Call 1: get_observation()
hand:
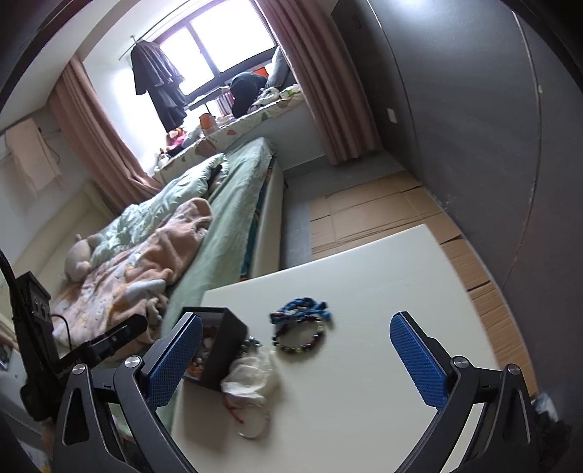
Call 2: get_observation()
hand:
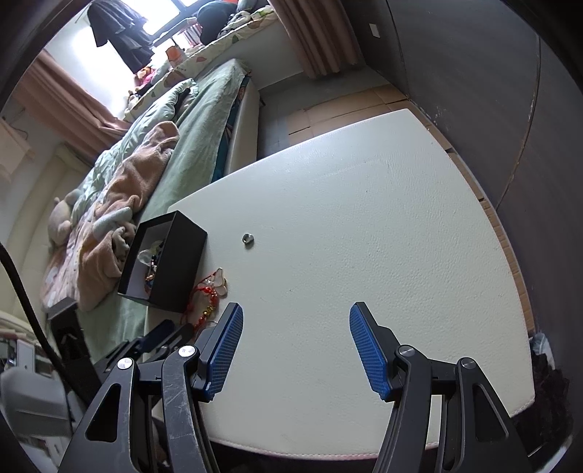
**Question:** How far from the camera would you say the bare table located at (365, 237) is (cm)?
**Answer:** 19 centimetres

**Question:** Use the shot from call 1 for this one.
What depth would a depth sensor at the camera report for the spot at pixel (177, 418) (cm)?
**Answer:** 24 centimetres

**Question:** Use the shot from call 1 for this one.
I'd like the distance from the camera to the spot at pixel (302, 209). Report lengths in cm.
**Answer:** 140 centimetres

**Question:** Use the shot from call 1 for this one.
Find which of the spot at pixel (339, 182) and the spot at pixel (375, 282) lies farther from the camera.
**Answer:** the spot at pixel (339, 182)

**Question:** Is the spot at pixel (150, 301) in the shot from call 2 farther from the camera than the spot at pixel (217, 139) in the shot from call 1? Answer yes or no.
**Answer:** no

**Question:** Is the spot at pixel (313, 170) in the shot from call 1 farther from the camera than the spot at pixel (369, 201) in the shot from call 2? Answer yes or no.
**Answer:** yes

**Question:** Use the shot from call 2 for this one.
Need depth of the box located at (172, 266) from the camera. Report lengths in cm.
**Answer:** 23 centimetres

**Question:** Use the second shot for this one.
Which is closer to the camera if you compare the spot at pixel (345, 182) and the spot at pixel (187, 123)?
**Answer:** the spot at pixel (345, 182)

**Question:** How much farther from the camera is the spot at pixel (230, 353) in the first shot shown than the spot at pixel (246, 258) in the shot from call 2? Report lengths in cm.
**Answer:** 4 centimetres

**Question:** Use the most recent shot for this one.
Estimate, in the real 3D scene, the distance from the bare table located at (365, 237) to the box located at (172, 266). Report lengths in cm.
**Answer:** 21 centimetres

